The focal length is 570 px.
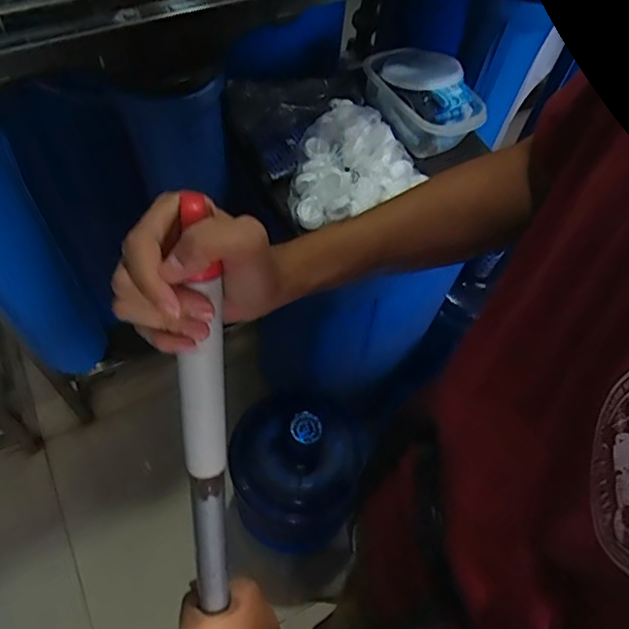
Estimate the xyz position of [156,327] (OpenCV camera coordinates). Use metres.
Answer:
(-0.090, 0.007, 0.325)

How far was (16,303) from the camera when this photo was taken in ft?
2.45

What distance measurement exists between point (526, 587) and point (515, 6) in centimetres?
66.6

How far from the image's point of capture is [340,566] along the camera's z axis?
4.035 ft

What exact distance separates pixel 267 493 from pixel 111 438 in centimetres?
57.3

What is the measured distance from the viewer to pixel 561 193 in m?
0.35

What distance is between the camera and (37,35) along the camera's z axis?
20.64 inches

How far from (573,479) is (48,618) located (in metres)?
1.32

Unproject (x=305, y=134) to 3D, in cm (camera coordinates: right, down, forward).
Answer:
(-1.2, -23.5, 74.4)

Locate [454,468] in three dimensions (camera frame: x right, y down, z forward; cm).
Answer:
(9.1, 10.0, 36.9)

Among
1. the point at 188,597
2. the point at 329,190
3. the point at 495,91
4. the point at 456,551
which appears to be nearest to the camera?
the point at 456,551

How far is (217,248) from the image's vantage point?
0.30m

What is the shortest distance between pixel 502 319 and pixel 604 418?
0.468ft

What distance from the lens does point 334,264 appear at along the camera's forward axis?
0.38m

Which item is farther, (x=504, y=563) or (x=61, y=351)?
(x=61, y=351)

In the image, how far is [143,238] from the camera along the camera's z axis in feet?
0.99

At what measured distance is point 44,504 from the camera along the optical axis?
1295 mm

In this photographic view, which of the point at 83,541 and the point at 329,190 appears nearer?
the point at 329,190

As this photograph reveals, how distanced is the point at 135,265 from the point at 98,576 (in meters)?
1.21

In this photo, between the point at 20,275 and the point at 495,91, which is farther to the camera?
the point at 495,91

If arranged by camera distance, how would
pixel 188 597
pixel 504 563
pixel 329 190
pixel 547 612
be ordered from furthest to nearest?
pixel 329 190 → pixel 188 597 → pixel 504 563 → pixel 547 612

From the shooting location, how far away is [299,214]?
0.71m

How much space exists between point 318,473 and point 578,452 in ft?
2.47
